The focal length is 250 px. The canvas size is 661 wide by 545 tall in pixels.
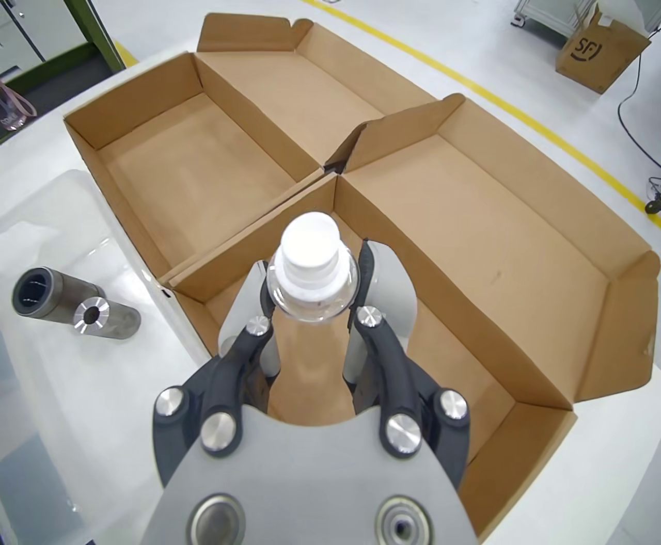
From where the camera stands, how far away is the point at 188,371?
10.48 inches

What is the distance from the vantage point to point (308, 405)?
0.828 feet

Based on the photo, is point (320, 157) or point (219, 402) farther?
point (320, 157)

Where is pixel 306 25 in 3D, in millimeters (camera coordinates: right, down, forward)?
(-29, -448, 444)

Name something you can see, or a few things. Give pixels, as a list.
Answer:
- white-capped bottle (310, 252)

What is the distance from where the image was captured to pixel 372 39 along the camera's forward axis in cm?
161.6

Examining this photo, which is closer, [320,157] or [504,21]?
[320,157]

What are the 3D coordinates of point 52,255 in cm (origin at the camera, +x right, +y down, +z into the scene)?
(-33.2, -0.8, 28.5)

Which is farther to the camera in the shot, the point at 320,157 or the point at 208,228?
the point at 208,228

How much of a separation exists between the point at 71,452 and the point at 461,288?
0.44m

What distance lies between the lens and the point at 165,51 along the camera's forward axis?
0.47m

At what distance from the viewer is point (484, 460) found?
0.733ft

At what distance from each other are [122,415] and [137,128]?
0.42 metres

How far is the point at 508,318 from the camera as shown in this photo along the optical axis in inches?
8.83

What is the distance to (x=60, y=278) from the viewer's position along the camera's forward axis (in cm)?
23.7

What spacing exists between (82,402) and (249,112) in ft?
1.33

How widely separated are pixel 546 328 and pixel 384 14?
8.299ft

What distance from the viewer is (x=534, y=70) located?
5.101ft
